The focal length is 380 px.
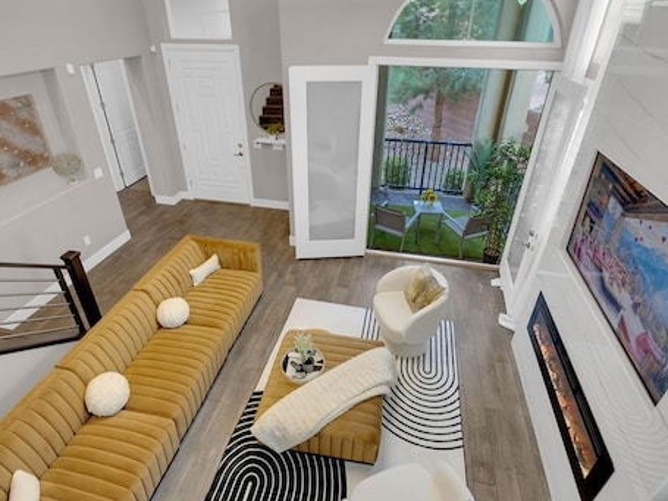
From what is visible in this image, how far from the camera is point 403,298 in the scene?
12.6ft

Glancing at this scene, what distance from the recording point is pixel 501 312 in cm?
444

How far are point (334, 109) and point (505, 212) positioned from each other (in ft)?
8.20

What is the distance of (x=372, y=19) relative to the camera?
382 centimetres

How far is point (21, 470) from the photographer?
230 cm

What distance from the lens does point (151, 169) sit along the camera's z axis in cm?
623

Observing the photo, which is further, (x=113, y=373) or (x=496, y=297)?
(x=496, y=297)

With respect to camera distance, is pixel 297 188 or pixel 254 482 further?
pixel 297 188

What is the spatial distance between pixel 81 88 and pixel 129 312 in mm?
2990

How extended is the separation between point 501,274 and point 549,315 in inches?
72.7

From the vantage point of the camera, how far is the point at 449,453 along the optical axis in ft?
10.1

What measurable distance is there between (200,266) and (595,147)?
3.67 meters

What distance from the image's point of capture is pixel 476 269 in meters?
5.13

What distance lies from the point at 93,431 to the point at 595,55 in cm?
485

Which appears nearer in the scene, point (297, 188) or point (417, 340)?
point (417, 340)

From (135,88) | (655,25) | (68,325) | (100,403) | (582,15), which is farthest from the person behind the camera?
(135,88)

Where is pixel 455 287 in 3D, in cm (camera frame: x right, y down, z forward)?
(151, 44, 482)

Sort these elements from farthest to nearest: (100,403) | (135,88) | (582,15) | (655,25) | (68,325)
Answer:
(135,88), (68,325), (582,15), (100,403), (655,25)

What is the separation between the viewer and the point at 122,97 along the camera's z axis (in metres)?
6.81

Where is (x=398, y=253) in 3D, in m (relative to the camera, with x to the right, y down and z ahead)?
(0.89, 0.02, 5.36)

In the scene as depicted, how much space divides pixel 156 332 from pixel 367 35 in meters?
3.60

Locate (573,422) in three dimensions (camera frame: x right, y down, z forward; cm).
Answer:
(158, 113, 264)

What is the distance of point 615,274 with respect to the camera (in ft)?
7.47
